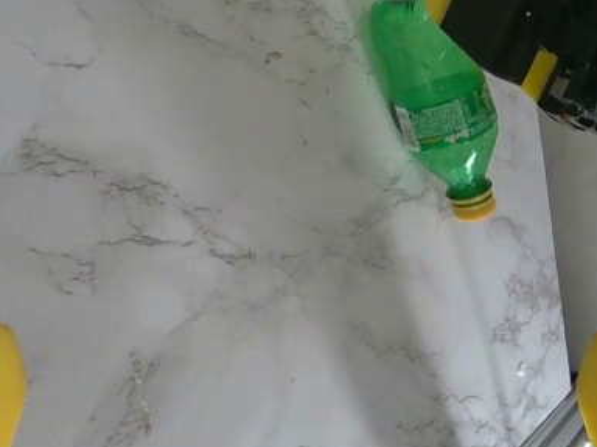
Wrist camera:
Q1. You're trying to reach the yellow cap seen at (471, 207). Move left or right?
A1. Right

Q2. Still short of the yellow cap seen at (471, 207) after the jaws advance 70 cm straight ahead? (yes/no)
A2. No

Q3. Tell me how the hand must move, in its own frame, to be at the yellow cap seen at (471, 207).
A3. Right 11.5 cm, down 15.6 cm, forward 28.5 cm

